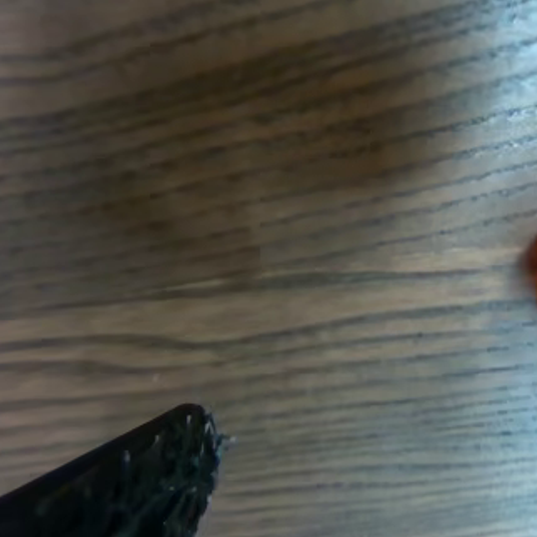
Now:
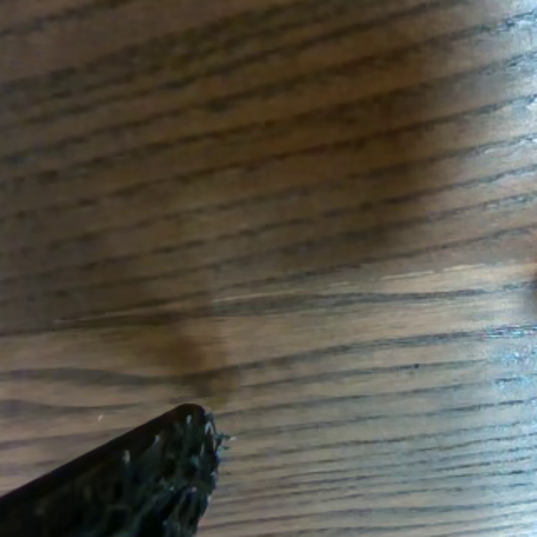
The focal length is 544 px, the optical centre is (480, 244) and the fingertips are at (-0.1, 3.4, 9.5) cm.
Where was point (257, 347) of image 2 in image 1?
[288, 317]
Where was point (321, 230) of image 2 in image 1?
[341, 219]
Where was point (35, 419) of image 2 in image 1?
[103, 378]
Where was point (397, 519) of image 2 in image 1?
[402, 475]
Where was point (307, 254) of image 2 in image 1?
[330, 238]
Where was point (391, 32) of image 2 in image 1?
[400, 60]
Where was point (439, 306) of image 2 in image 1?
[439, 283]
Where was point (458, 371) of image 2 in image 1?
[455, 340]
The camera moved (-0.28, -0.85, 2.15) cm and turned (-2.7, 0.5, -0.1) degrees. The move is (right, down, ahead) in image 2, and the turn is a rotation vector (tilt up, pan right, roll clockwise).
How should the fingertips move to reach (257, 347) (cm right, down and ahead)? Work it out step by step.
Match in image 1: (288, 317)
Lens distortion: small
Corrected for the turn = (288, 317) rotated by (2.7, -0.5, 0.1) degrees = (284, 291)
Parallax in y = 291 - 347 = -56 px
Pixels from centre = 291 - 244 = 47 px
Depth = (focal length * move down - pixels from centre * move ahead) / parallax = (544 * (-0.85) - 47 * 2.15) / (-56) = (-462.4 - 101.05) / (-56) = -563.45 / (-56) = 10.1 cm
Right of the camera = (x - centre x) * depth / focal length = (257 - 480) * 10.1 / 544 = -4.1 cm
Down from the camera = (y - centre y) * depth / focal length = (347 - 244) * 10.1 / 544 = 1.9 cm
From the fingertips = (right, down, depth) - fingertips = (-4.1, 1.9, 10.1) - (-0.1, 3.4, 9.5) = (-4.0, -1.5, 0.6) cm
If I closed now, would that point be between the fingertips? maybe
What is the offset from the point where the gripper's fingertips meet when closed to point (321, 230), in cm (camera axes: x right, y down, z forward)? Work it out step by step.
Match in image 1: (341, 219)
Lens distortion: small
Corrected for the turn = (341, 219) rotated by (2.7, -0.5, 0.1) degrees = (336, 193)
Parallax in y = 193 - 230 = -37 px
Pixels from centre = 193 - 244 = -51 px
Depth = (focal length * move down - pixels from centre * move ahead) / parallax = (544 * (-0.85) - (-51) * 2.15) / (-37) = (-462.4 - (-109.65)) / (-37) = -352.75 / (-37) = 9.5 cm
Right of the camera = (x - centre x) * depth / focal length = (321 - 480) * 9.5 / 544 = -2.8 cm
Down from the camera = (y - centre y) * depth / focal length = (230 - 244) * 9.5 / 544 = -0.2 cm
From the fingertips = (right, down, depth) - fingertips = (-2.8, -0.2, 9.5) - (-0.1, 3.4, 9.5) = (-2.7, -3.6, 0.0) cm
If I closed now, would that point be between the fingertips? no
